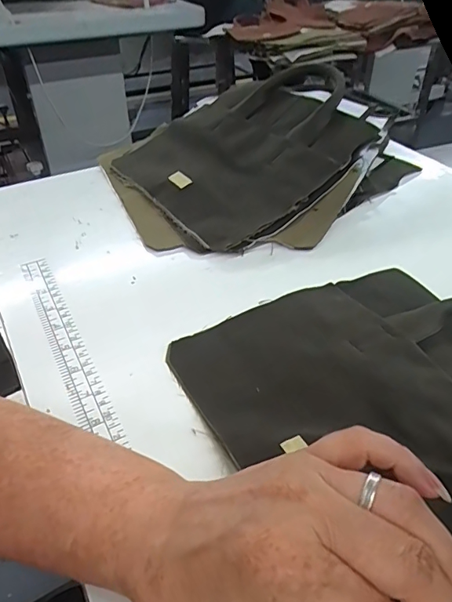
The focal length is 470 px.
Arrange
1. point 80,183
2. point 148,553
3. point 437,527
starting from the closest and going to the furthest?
point 437,527 → point 148,553 → point 80,183

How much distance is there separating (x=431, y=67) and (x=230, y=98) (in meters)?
1.87

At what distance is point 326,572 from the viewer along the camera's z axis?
0.523 feet

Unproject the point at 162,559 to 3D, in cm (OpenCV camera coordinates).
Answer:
(-2.5, 10.2, 18.6)

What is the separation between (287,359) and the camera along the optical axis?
333 millimetres

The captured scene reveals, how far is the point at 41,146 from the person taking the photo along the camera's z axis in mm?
2210

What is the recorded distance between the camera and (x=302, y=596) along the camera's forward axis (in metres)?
0.16

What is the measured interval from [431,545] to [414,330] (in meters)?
0.21

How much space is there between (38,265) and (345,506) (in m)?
0.36

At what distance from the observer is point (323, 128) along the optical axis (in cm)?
51.0

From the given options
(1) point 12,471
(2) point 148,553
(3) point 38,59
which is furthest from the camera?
(3) point 38,59

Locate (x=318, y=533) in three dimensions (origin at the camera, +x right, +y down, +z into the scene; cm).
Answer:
(3.2, 8.0, 16.3)

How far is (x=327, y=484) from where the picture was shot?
178mm

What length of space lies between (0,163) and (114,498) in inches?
92.61

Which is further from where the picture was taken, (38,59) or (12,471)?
(38,59)

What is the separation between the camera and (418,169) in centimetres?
58.7

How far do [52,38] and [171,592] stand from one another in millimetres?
1659

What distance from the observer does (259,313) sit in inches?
14.66

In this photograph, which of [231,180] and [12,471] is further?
[231,180]

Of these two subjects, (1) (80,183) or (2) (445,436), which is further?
(1) (80,183)

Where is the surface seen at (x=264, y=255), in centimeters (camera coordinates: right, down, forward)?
(3.6, -4.2, 44.3)

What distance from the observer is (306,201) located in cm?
46.4

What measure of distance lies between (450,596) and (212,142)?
509 millimetres
